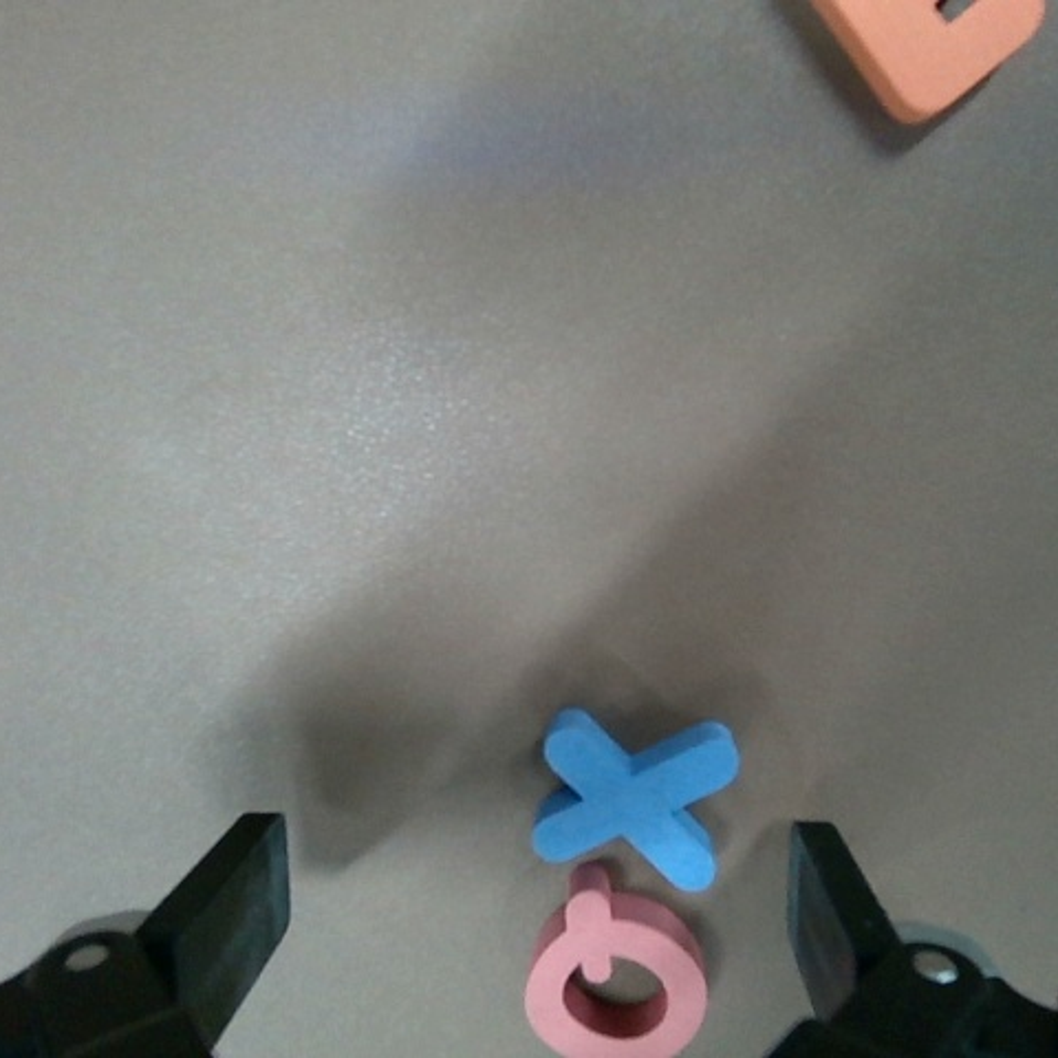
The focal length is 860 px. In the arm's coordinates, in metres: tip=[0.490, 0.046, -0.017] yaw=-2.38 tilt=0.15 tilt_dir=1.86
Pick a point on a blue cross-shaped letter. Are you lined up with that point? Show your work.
Blue cross-shaped letter: pixel (622, 794)
Where the gripper would land: (539, 861)
Error right in the image ≈ 0.017 m
Error up in the image ≈ 0.024 m
Image right, in the arm's axes = (cos(yaw), sin(yaw)) = (cos(-2.38), sin(-2.38)) = (-0.724, -0.690)
Image up, in the arm's axes = (-sin(yaw), cos(yaw)) = (0.690, -0.724)
Move = error right × image right + error up × image up = 0.017 × (-0.724, -0.690) + 0.024 × (0.690, -0.724) = (0.004, -0.029) m
Goal = tip + move = (0.490, 0.046) + (0.004, -0.029) = (0.494, 0.017) m
Distance to move = √(0.004² + (-0.029)²) = 0.029 m
Lined up (within 0.02 m)? 0.029 ≥ 0.02, so no
